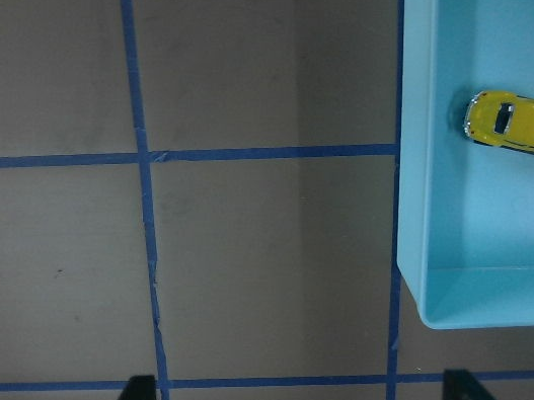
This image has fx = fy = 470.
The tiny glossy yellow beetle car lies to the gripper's right.
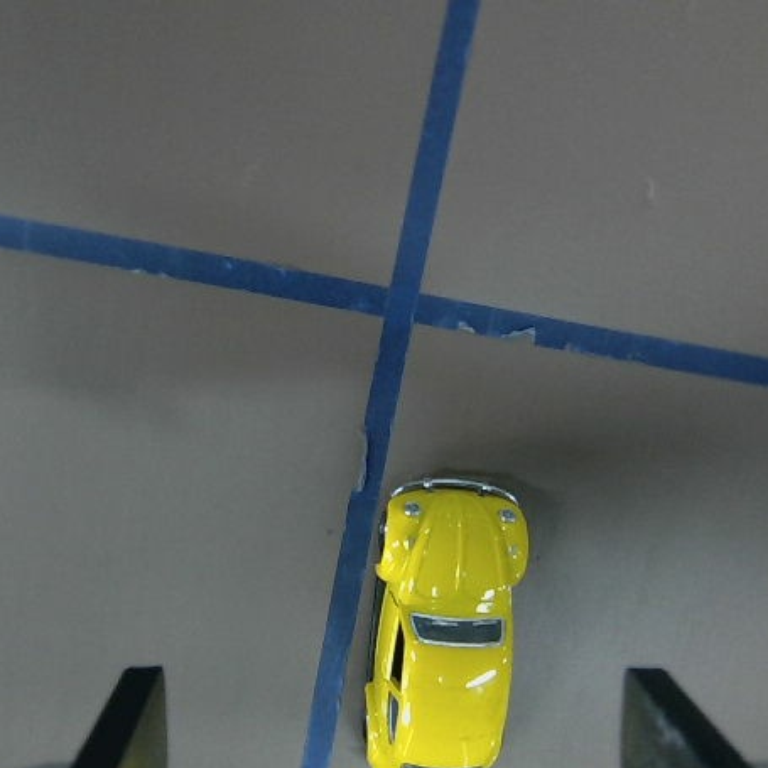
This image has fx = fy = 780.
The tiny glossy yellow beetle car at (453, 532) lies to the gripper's right.
